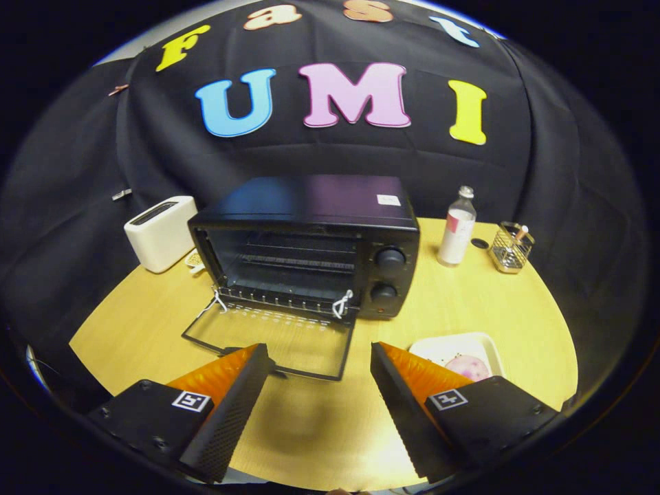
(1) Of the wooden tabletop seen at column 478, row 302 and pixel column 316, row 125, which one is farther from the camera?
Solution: Pixel column 316, row 125 is farther.
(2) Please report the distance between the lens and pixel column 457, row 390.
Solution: The camera is 6.3 cm from pixel column 457, row 390.
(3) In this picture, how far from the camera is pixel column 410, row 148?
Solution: Close to 67.2 cm.
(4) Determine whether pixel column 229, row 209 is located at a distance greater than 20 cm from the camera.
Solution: Yep
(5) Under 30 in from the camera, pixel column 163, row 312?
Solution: Yep
